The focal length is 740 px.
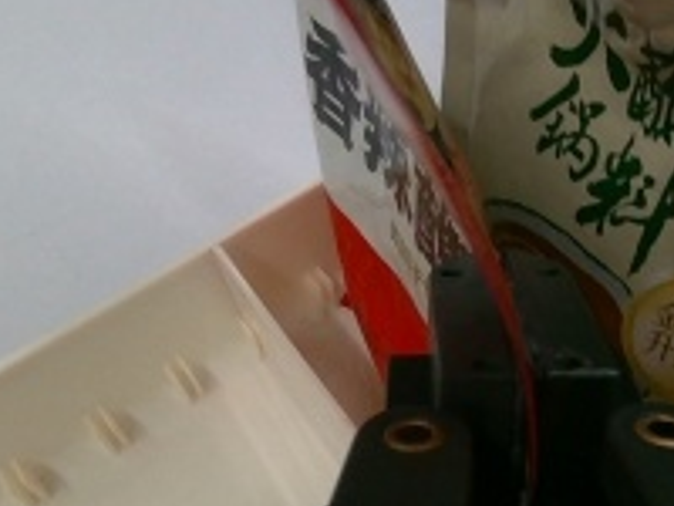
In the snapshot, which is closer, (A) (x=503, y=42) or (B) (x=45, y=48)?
(A) (x=503, y=42)

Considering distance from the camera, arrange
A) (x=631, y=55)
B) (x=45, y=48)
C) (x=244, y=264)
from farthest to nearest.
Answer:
(x=45, y=48) > (x=244, y=264) > (x=631, y=55)

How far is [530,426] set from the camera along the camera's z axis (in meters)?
0.077

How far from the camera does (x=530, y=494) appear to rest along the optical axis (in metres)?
0.078

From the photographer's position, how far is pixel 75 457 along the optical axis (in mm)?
218

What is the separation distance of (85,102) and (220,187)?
76mm

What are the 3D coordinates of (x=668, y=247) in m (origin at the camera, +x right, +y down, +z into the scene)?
(0.070, -0.001, 0.148)

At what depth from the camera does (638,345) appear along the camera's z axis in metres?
0.159

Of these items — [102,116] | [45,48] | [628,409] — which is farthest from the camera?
[45,48]

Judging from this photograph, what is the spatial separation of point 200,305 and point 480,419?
0.472 feet

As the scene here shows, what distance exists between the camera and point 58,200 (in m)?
0.287

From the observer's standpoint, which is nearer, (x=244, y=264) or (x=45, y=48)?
(x=244, y=264)

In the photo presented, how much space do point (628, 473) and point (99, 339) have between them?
0.160m

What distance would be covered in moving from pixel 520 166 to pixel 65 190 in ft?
0.599

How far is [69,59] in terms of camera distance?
13.01 inches

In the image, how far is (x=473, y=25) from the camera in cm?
18.6

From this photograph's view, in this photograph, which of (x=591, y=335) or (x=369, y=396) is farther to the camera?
(x=369, y=396)

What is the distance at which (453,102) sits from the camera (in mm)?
204

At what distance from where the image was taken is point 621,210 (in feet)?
0.507

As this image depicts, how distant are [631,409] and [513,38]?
0.403 ft

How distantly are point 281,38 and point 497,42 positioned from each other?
0.547 ft

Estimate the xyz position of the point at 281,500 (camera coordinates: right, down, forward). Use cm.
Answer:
(-1.5, 7.1, 21.2)

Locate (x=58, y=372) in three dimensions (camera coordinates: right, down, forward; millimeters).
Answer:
(-70, 31, 197)
